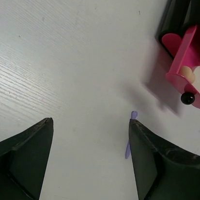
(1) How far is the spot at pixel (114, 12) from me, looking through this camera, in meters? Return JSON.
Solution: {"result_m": 0.410}
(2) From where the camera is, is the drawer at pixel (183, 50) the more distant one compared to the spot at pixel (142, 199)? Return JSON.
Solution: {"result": true}
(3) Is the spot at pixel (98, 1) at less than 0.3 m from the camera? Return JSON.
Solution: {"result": false}
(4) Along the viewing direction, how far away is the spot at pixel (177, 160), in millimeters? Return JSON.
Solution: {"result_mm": 68}
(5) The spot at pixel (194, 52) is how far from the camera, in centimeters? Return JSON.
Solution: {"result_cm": 47.8}
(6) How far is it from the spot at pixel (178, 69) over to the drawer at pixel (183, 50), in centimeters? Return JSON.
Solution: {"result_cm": 5.0}
